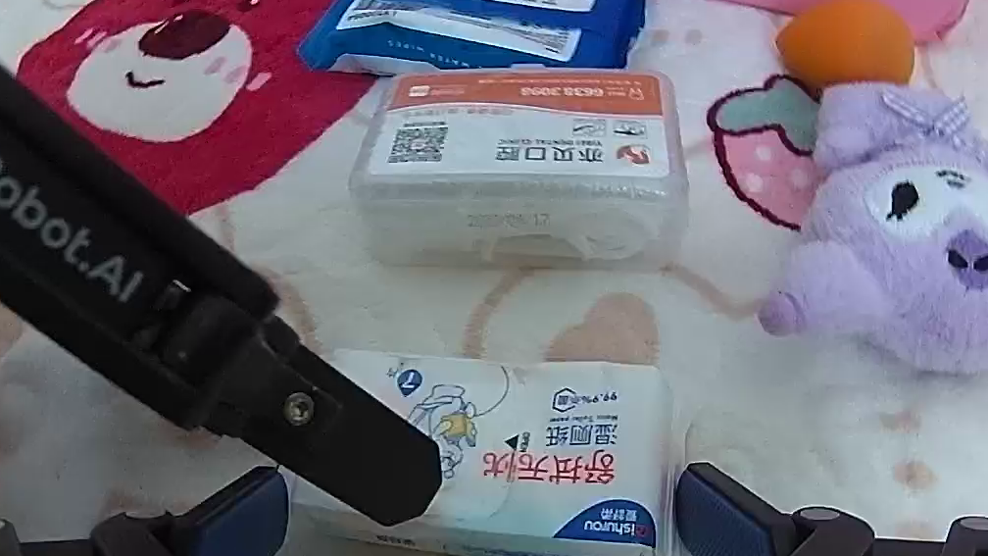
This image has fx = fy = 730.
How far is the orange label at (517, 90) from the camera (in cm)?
21.9
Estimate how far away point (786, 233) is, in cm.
19.7
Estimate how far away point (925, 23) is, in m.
0.234
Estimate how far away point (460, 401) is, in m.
0.157
